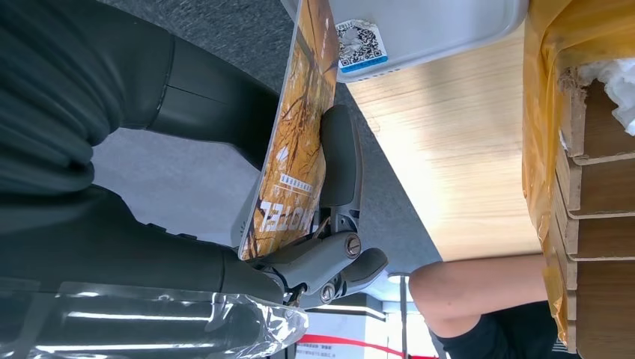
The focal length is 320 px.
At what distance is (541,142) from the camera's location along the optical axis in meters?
0.153

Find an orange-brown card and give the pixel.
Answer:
(294, 143)

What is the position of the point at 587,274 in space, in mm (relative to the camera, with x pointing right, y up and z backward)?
(164, -56, -193)

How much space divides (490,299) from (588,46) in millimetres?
463

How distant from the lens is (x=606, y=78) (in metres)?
0.108

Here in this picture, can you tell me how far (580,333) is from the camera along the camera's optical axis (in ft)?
0.597

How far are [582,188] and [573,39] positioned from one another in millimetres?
59

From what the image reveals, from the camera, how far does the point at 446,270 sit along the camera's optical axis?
50.6 centimetres

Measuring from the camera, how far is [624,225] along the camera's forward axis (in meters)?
0.138

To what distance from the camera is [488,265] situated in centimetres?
47.7

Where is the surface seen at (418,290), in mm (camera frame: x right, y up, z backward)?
(165, -174, -521)

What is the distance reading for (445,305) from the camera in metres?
0.500

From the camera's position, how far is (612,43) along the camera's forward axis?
0.098 m

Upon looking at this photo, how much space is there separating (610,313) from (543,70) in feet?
0.498

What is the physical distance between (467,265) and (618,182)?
408 millimetres
